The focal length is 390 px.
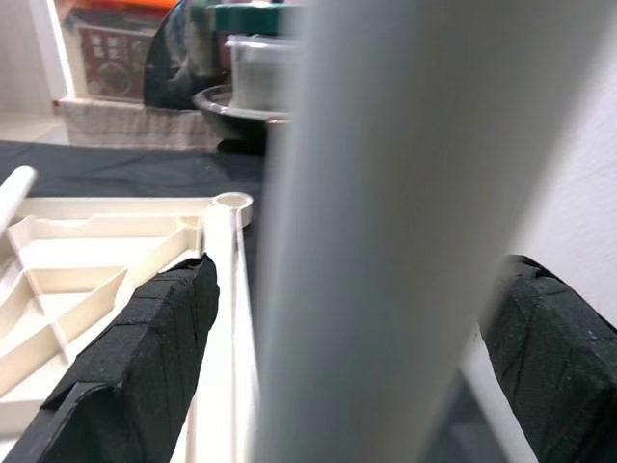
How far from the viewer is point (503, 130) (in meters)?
0.07

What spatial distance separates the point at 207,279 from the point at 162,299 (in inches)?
0.88

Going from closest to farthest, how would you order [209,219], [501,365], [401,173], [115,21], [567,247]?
[401,173]
[501,365]
[567,247]
[209,219]
[115,21]

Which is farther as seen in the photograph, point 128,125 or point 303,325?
point 128,125

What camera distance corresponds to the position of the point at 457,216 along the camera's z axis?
6.6 cm

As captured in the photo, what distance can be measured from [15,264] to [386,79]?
1.615 ft

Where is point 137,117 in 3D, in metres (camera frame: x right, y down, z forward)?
(-0.454, -0.290, 1.030)

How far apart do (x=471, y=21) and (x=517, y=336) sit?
6.1 cm

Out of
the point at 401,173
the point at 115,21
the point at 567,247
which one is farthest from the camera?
the point at 115,21

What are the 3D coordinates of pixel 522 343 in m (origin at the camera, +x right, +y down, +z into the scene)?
(0.043, 0.024, 0.079)

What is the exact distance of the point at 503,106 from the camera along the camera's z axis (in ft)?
0.23

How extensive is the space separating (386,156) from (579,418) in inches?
2.07

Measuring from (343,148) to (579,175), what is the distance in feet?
0.92

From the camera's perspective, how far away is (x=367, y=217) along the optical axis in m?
0.07

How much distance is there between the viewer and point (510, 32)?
0.221 ft

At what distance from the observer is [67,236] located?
1.592 feet

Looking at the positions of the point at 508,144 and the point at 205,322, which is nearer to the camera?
the point at 508,144

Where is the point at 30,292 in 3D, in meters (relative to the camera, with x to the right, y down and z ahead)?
(-0.271, 0.064, 0.378)

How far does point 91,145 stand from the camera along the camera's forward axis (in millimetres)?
1058

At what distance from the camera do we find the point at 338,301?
0.245 feet

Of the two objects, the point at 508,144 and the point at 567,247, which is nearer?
the point at 508,144

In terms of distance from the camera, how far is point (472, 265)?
75 mm

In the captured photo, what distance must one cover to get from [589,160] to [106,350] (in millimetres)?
311
